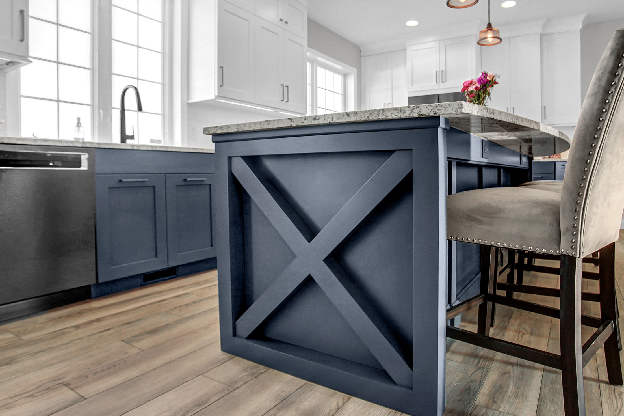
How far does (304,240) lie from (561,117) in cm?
523

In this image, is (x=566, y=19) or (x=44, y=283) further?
(x=566, y=19)

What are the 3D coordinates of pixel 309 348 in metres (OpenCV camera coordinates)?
(-0.01, 0.48, 1.32)

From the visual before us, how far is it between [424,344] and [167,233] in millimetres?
1985

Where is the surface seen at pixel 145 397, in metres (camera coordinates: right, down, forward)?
(-0.51, 0.58, 1.20)

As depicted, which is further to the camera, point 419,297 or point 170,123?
point 170,123

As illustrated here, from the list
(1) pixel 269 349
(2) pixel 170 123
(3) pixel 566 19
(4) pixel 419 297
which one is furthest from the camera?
(3) pixel 566 19

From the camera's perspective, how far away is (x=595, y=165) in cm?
87

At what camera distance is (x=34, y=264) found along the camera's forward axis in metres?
1.97

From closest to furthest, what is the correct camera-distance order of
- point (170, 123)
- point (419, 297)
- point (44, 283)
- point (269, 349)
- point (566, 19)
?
point (419, 297), point (269, 349), point (44, 283), point (170, 123), point (566, 19)

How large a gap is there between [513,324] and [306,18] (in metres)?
3.88

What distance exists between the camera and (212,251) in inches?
112

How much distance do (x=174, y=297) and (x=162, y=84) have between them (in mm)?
2048

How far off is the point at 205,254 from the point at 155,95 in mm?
1550

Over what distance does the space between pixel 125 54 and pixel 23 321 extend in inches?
85.7

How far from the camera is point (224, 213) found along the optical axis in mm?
1423

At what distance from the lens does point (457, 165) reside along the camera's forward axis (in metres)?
1.53

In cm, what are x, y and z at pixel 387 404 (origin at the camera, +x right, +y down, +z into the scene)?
(22, 56, 109)

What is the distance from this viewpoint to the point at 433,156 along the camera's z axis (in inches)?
37.8

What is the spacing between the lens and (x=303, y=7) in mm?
4288

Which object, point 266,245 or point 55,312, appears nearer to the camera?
point 266,245

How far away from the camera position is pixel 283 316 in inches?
54.2

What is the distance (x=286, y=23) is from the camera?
4057 millimetres
